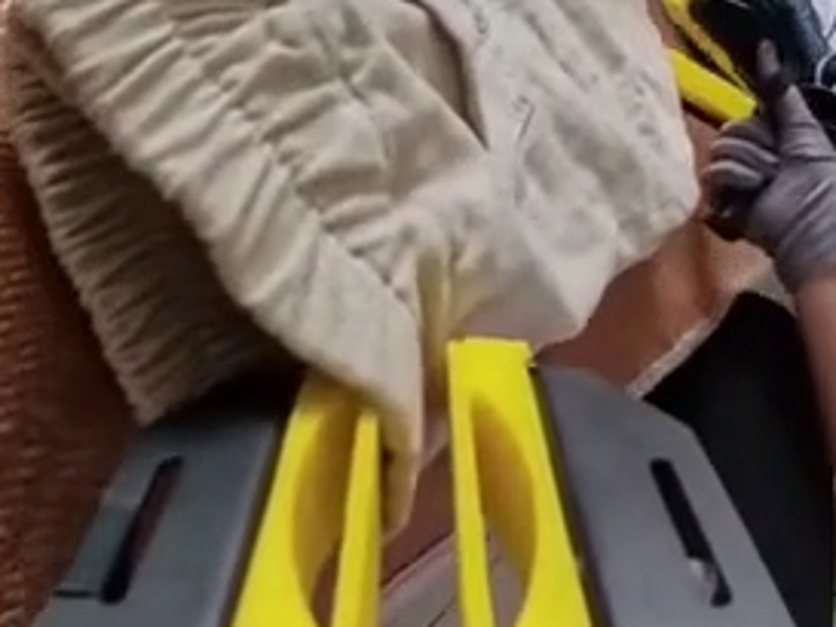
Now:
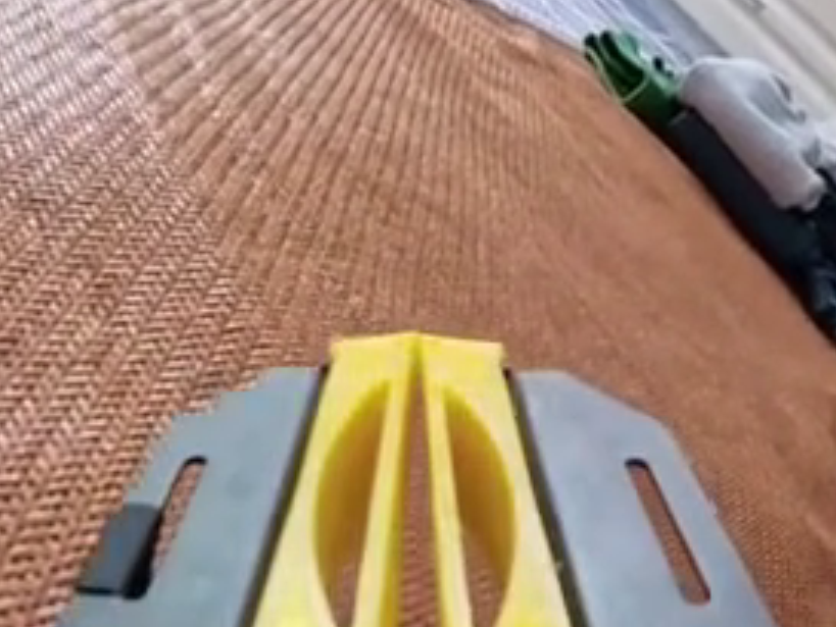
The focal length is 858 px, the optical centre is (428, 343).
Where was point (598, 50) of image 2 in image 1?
out of view
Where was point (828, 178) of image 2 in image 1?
out of view
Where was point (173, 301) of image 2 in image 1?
out of view
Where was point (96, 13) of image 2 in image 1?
out of view
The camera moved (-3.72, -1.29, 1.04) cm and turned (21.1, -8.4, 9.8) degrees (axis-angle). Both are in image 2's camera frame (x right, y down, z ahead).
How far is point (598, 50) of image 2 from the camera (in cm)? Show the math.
In image 1: out of view, so can't triangulate
Estimated depth ≈ 112.6 cm
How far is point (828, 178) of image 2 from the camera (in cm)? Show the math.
In image 1: out of view, so can't triangulate
Estimated depth ≈ 109.5 cm
